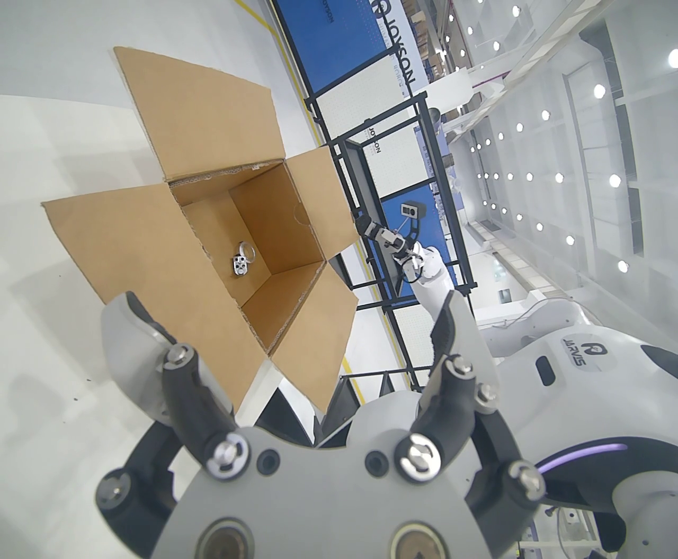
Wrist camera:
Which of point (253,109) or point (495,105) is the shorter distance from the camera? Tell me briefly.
Of point (253,109) and point (495,105), nearest the camera position is point (253,109).

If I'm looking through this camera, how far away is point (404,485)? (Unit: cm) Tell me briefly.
Point (404,485) lies at roughly 5.4 cm from the camera.

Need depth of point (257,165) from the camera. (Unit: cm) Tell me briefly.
Point (257,165) sits 40.5 cm from the camera.

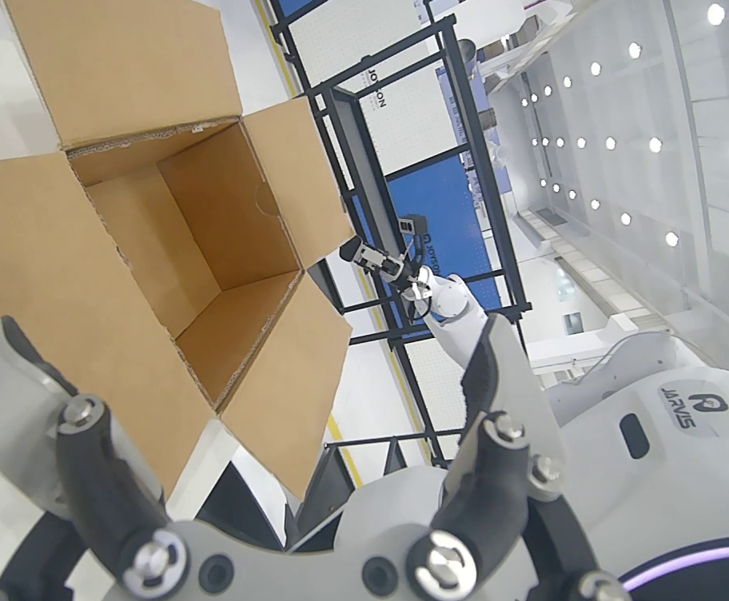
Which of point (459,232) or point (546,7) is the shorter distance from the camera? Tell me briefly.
Of point (459,232) and point (546,7), nearest the camera position is point (459,232).

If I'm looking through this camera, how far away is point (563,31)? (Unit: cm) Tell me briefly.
Point (563,31) lies at roughly 490.3 cm from the camera.

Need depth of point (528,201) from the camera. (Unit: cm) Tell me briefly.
Point (528,201) sits 644.2 cm from the camera.

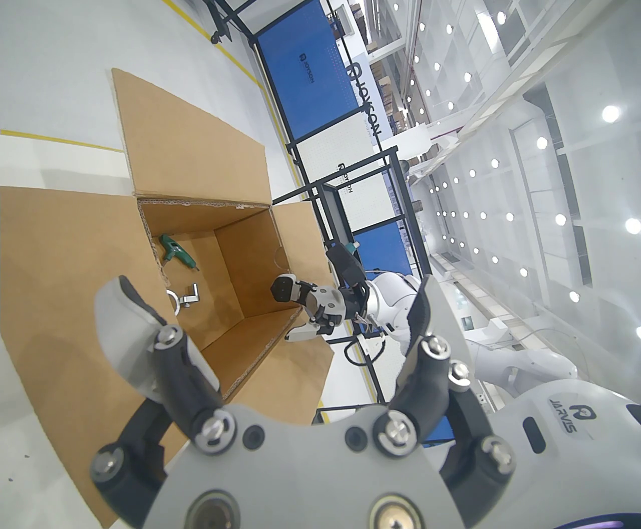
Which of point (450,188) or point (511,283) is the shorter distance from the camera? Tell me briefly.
Of point (450,188) and point (511,283), nearest the camera position is point (511,283).

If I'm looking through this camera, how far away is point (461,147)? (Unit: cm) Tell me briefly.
Point (461,147) lies at roughly 494.7 cm from the camera.

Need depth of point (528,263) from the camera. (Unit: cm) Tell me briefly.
Point (528,263) sits 422.6 cm from the camera.

